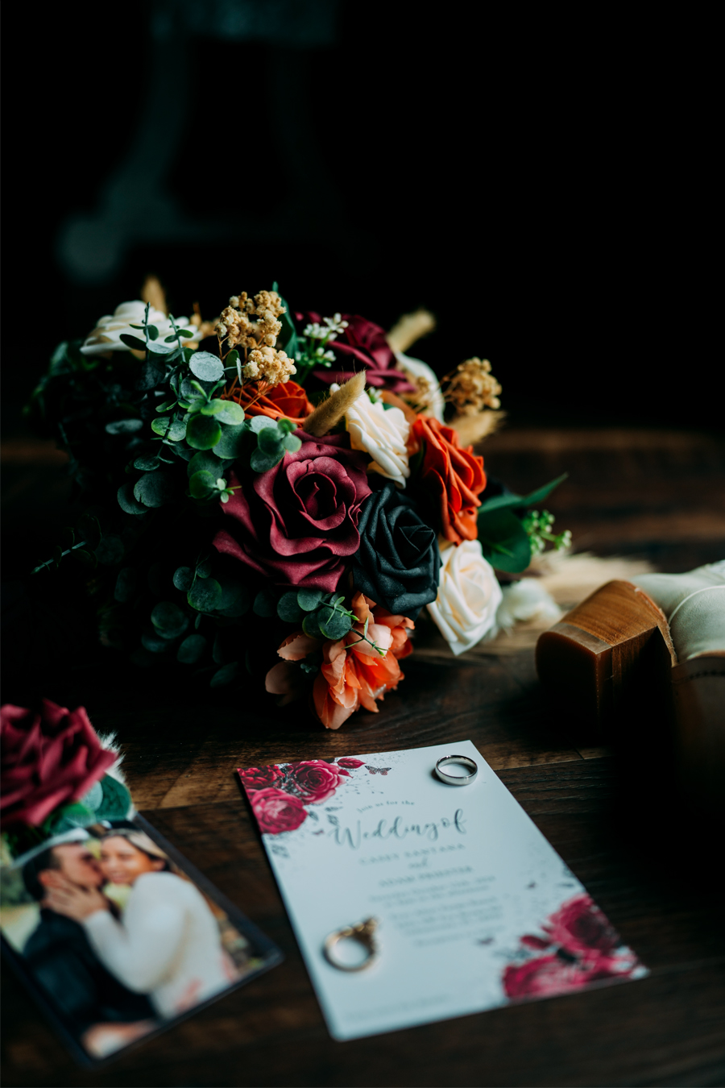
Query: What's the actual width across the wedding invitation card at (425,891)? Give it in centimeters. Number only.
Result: 13.6
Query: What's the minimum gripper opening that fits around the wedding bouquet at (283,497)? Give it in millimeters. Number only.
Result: 274
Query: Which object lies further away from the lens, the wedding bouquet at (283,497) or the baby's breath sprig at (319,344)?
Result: baby's breath sprig
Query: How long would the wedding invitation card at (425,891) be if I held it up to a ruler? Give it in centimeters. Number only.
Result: 19.9
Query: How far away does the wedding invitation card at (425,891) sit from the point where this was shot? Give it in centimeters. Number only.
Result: 50.0
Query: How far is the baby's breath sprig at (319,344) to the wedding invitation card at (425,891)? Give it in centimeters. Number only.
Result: 34.3
